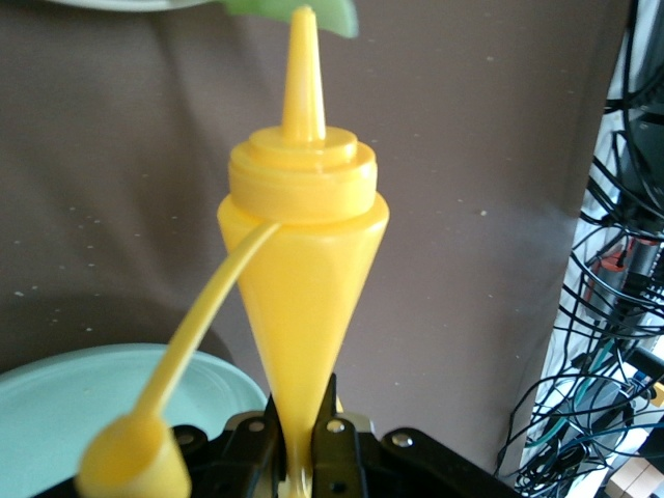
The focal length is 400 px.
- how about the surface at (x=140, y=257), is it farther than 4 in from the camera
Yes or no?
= yes
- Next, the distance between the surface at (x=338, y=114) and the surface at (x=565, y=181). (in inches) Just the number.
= 10.6
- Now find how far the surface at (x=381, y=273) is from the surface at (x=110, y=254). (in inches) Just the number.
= 6.9
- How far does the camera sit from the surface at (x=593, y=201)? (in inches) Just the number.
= 16.9
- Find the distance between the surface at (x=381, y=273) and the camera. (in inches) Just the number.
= 11.6
